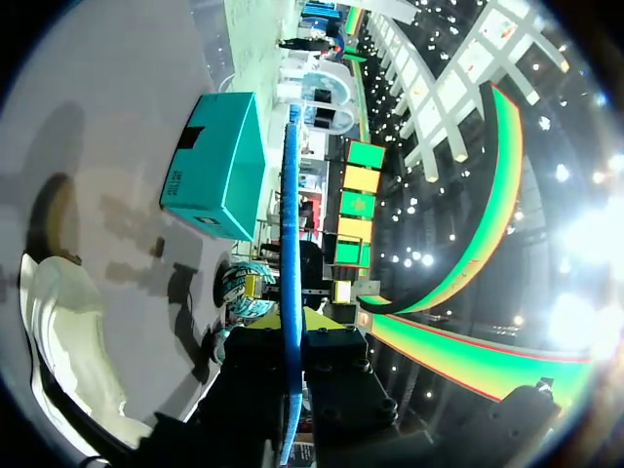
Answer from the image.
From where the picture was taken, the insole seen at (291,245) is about 9cm away.
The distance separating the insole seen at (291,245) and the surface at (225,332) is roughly 71cm.
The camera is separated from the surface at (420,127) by 499cm.
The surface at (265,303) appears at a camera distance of 74cm.
